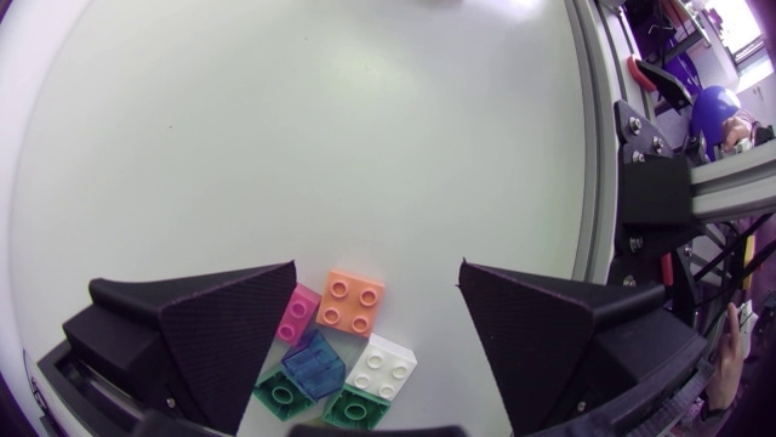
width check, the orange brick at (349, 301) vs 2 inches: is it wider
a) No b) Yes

a

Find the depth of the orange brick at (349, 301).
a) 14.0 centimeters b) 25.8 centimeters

a

